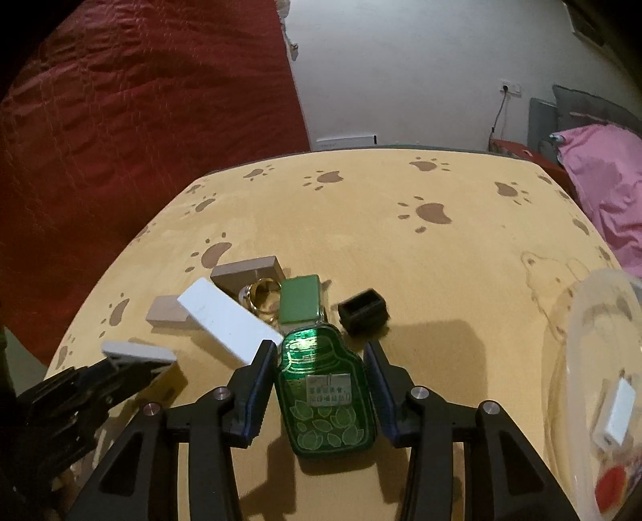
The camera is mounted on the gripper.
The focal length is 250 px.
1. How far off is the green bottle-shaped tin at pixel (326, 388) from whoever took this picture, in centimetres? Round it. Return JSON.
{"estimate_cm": 10}
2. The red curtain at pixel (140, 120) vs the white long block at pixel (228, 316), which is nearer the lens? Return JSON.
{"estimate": "white long block"}
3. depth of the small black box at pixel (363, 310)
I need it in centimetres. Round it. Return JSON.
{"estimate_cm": 15}
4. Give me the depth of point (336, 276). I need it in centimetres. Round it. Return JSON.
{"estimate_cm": 20}
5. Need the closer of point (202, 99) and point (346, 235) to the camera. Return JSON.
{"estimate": "point (346, 235)"}
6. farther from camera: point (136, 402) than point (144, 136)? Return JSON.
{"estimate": false}
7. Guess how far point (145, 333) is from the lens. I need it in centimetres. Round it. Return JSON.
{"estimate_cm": 20}
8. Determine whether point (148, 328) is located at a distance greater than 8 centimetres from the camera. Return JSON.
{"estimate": true}
